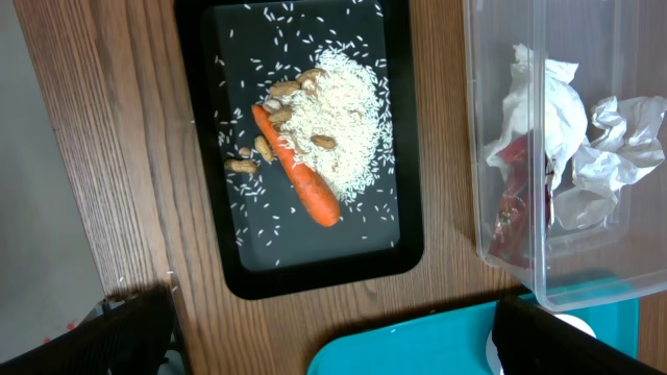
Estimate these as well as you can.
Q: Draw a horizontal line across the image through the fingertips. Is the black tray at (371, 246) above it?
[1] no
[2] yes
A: [2] yes
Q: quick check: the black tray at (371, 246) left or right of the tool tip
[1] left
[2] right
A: [2] right
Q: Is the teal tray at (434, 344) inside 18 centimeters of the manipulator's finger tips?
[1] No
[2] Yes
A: [1] No
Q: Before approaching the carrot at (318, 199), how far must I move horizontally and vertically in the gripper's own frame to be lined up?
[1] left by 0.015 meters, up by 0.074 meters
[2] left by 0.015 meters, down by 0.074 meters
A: [2] left by 0.015 meters, down by 0.074 meters
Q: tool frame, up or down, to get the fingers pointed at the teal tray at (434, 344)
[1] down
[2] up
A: [1] down
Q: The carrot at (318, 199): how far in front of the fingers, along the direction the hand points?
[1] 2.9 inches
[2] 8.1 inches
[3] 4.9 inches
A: [2] 8.1 inches
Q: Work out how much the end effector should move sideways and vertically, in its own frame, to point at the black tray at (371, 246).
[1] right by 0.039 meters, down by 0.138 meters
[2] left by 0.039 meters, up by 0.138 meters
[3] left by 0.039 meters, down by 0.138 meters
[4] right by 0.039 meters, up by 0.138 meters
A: [1] right by 0.039 meters, down by 0.138 meters
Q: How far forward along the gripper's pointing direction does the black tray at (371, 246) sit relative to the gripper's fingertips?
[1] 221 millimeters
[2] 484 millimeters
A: [1] 221 millimeters
